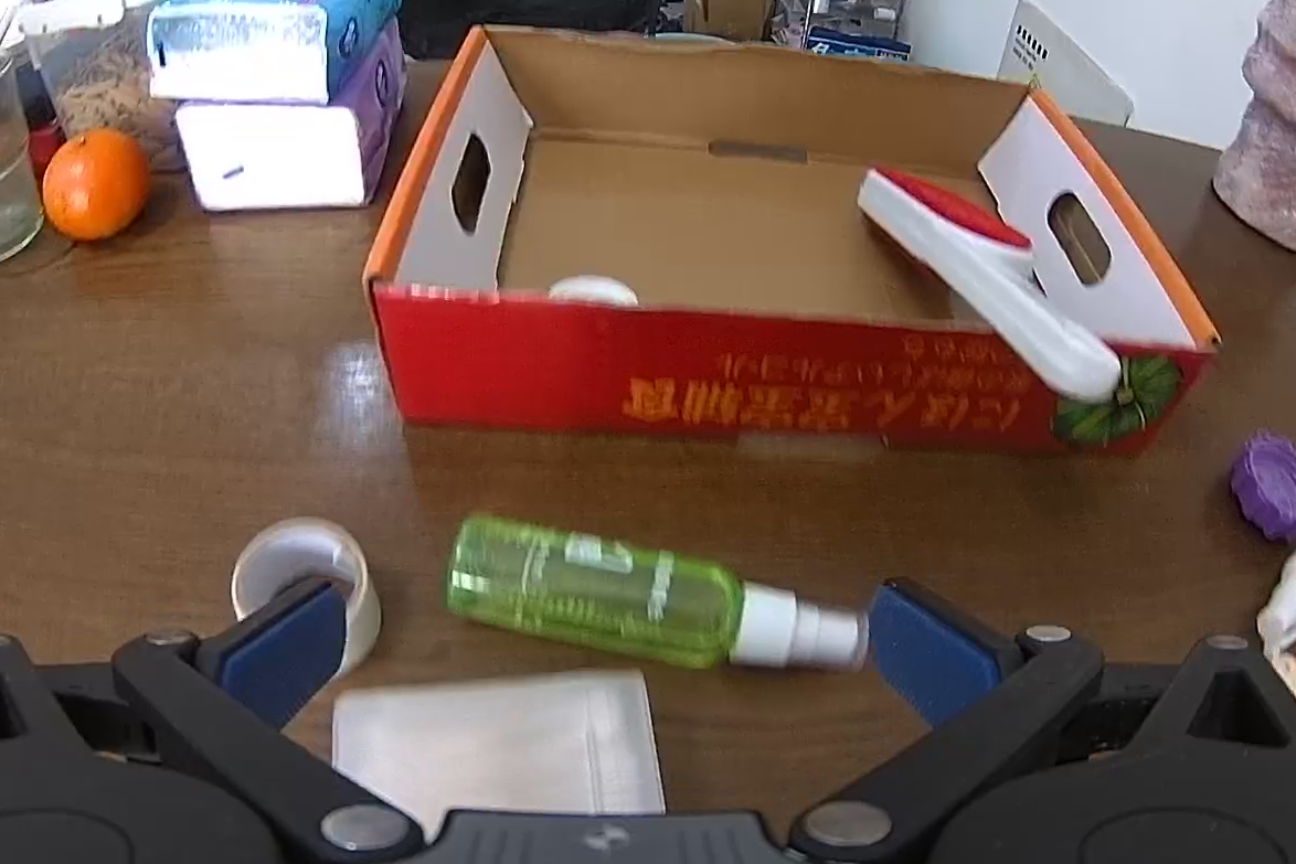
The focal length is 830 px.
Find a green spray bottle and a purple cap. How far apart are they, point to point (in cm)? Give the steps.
Green spray bottle: pixel (604, 593), depth ≈ 23.5 cm
Purple cap: pixel (1277, 493), depth ≈ 27.8 cm
Offset in the image plane ≈ 30.1 cm
Depth offset = 27.8 − 23.5 = 4.3 cm
Total distance = √(offset in the image plane² + depth offset²) = √(30.1² + 4.3²) = 30.4 cm
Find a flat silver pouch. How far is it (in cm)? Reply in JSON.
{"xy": [505, 742], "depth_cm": 19.1}
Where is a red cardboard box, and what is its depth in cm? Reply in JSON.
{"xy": [781, 400], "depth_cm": 29.2}
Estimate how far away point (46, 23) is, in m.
0.35
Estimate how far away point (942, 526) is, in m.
0.29
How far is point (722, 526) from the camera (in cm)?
28.7
